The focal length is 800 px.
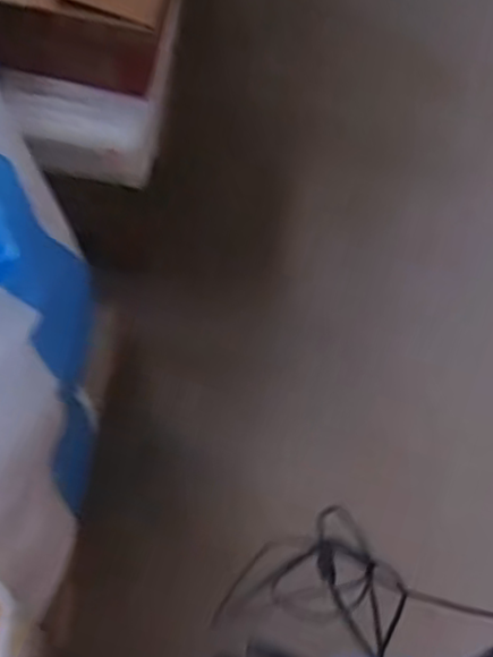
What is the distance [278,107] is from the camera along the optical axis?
6.365ft

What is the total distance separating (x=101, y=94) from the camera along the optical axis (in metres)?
1.219

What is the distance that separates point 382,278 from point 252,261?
334 millimetres

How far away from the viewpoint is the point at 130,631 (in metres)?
1.210

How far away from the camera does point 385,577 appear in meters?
0.735

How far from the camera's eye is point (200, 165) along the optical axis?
73.66 inches

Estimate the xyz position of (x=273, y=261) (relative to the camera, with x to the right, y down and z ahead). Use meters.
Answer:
(0.059, -0.146, 1.964)

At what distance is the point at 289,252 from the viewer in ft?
6.504

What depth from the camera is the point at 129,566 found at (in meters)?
1.221

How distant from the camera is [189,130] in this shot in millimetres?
1844

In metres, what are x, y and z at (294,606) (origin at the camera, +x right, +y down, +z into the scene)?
(0.054, 0.310, 0.861)

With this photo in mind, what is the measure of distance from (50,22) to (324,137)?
0.981 m

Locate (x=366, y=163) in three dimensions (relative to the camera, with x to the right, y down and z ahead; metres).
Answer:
(0.276, -0.370, 2.028)

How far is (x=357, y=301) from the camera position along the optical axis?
2022 mm

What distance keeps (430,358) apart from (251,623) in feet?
4.258

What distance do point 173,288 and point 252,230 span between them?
247 mm
